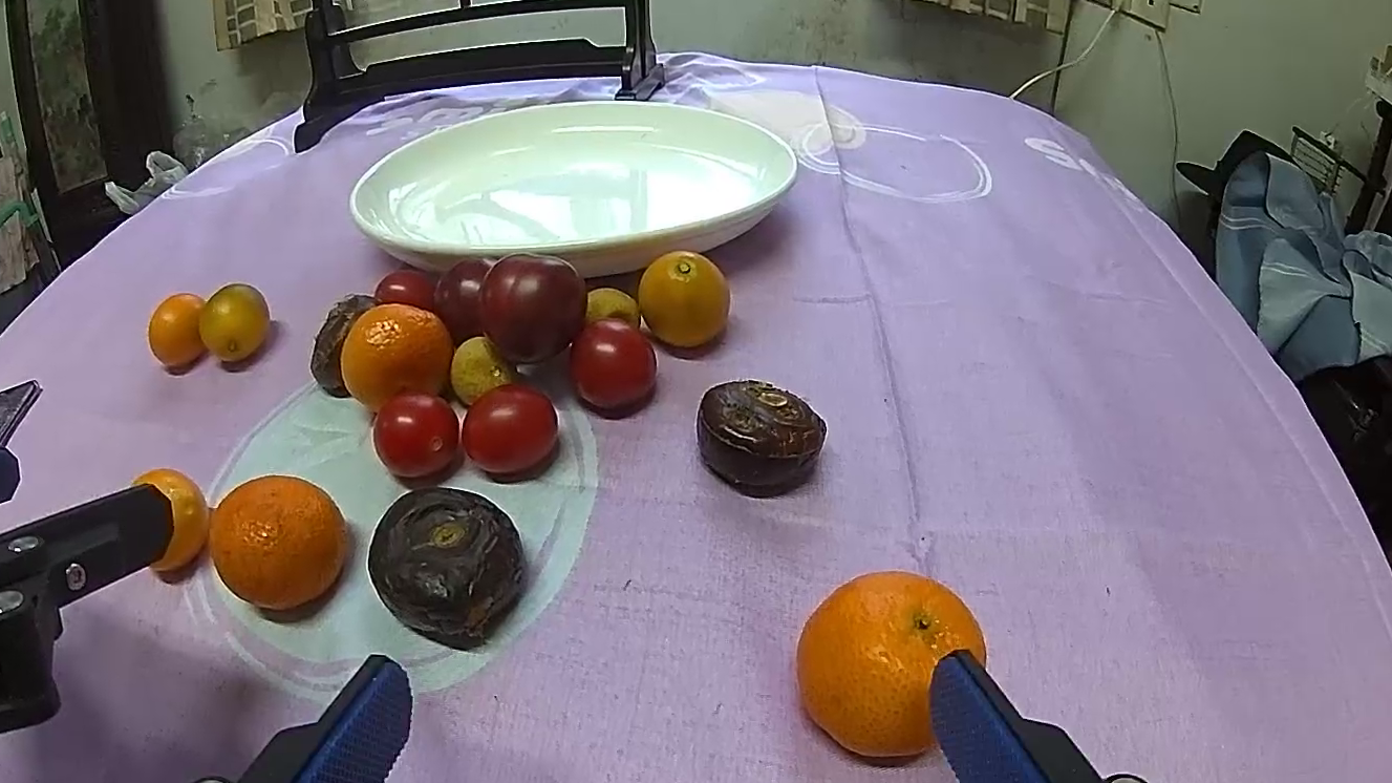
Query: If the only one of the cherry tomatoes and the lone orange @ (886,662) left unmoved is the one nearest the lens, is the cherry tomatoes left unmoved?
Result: no
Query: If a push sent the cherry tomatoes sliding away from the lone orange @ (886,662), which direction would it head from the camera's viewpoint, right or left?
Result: left
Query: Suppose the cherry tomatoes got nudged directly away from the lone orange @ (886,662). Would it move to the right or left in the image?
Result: left
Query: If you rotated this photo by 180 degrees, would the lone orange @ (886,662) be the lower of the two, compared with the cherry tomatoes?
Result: no
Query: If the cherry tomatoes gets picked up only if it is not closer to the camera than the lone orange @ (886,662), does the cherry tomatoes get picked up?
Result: yes
